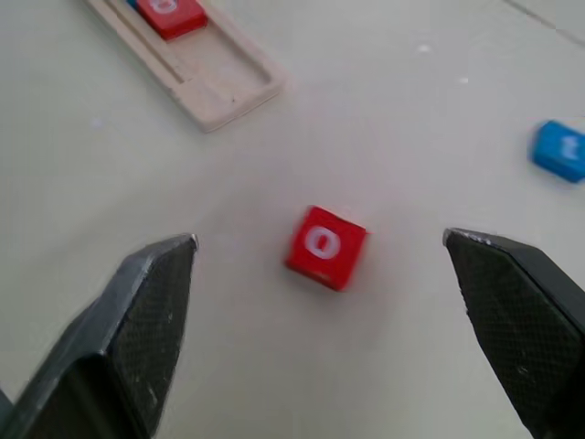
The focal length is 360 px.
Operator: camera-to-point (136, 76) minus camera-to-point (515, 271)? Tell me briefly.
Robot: About 12.2 centimetres.
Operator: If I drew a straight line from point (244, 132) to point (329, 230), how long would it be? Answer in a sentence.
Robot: They're about 7.0 centimetres apart.
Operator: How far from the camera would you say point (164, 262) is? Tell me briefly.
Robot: 7.8 centimetres.
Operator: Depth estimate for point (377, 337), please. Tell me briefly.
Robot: Roughly 12.9 centimetres from the viewpoint.
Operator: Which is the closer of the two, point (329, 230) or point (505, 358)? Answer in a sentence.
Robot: Point (505, 358) is closer.
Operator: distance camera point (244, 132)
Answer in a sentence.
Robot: The camera is 18.3 centimetres from point (244, 132).
